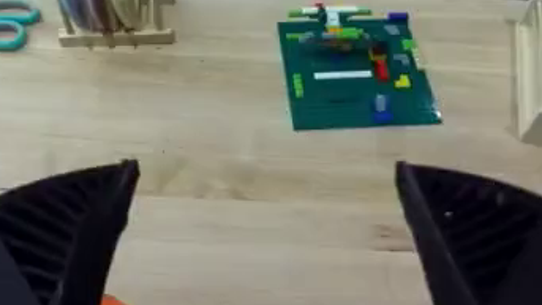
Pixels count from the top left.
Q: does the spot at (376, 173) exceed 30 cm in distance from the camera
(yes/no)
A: Yes.
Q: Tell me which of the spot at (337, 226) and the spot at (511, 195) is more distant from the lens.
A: The spot at (337, 226).
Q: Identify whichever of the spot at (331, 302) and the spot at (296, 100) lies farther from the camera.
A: The spot at (296, 100).
